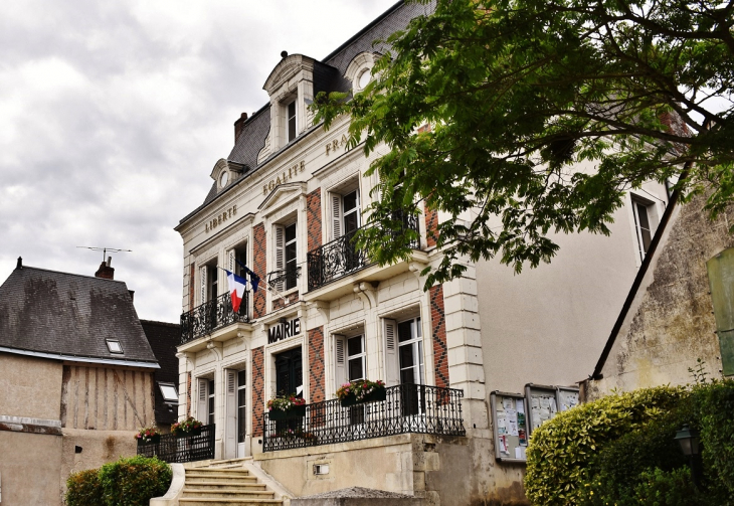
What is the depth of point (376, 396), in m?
12.391
